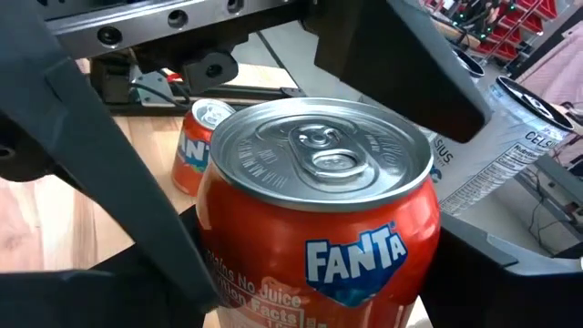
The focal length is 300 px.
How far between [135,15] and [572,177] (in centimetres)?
294.4

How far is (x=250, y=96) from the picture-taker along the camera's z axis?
0.597 metres

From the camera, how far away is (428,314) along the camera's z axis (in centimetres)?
8.7

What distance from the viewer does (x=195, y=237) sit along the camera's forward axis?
79 millimetres

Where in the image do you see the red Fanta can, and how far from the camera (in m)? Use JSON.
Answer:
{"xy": [313, 227], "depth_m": 0.062}

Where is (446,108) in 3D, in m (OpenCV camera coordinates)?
(0.044, -0.015, 0.083)

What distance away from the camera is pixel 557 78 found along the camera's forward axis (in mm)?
3280

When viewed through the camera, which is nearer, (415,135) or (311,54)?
(415,135)

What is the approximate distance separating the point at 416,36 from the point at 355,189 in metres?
0.050

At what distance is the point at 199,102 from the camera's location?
0.340 meters

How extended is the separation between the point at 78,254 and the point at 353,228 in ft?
1.101

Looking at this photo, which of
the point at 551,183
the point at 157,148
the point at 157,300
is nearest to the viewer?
the point at 157,300

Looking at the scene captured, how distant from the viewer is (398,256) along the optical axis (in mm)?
65

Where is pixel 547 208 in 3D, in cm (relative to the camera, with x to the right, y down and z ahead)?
(214.7, 39.9, 244.8)

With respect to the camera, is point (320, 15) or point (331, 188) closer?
point (331, 188)

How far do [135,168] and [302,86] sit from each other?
2507 mm

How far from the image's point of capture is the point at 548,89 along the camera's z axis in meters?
3.356

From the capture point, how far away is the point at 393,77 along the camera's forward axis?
9.5 centimetres
